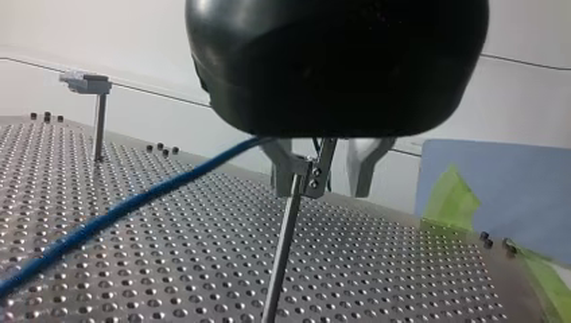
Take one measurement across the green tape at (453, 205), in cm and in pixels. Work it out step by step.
Physical size ≈ 6.9 cm
Edge pixels: (432, 190), (478, 205)
Size in pixels = √((478 − 432)² + (205 − 190)²) = 48 px
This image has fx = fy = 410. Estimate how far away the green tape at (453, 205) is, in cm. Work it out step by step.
Distance = focal length × physical size / size in pixels = 410 × 6.9 / 48 = 58.9 cm
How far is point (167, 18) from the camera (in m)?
1.43
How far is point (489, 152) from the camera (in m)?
0.94
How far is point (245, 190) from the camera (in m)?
0.56
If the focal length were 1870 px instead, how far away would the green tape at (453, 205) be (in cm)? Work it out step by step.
Distance = focal length × physical size / size in pixels = 1870 × 6.9 / 48 = 268.8 cm
